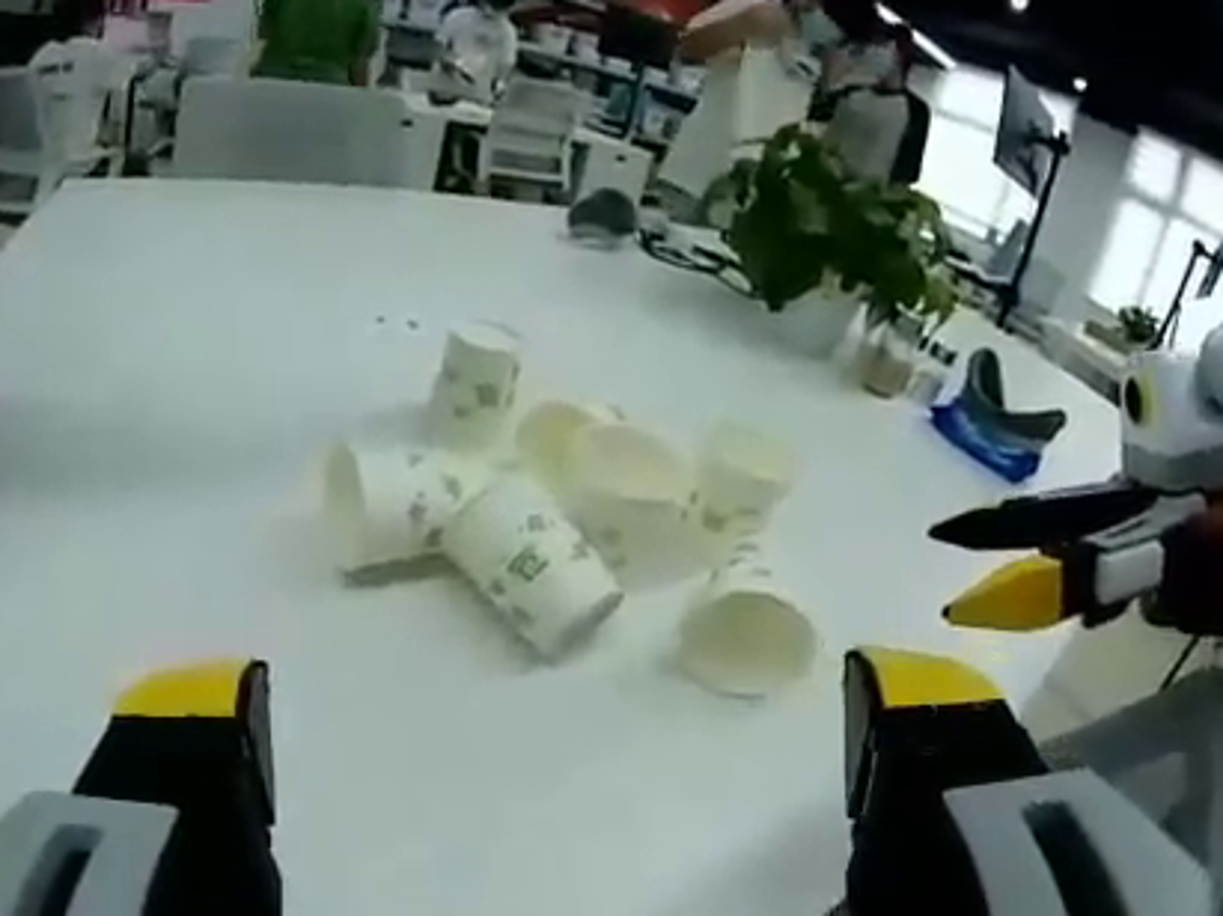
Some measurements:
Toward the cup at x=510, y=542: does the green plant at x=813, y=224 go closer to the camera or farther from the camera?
closer
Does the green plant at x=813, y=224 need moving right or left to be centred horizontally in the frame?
left
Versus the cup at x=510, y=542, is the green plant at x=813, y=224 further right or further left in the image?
right
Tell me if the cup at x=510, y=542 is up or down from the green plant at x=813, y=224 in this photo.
down
